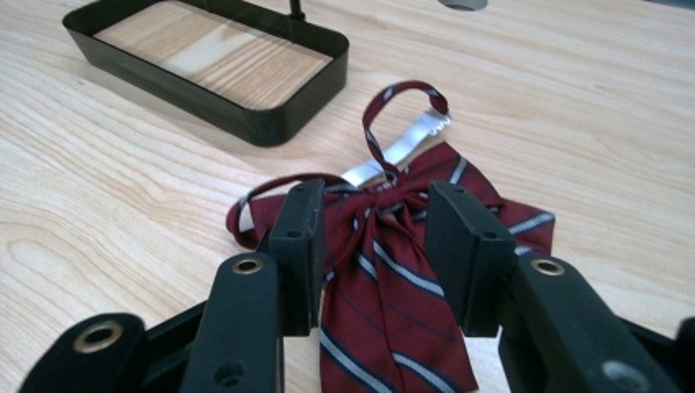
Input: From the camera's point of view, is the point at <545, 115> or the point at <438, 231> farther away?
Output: the point at <545, 115>
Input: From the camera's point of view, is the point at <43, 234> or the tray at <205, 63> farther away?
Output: the tray at <205, 63>
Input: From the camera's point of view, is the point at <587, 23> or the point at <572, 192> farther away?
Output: the point at <587, 23>
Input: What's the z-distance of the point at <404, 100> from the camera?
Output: 10.0 inches
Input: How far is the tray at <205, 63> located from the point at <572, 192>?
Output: 10.3 inches
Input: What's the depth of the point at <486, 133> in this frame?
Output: 9.3 inches
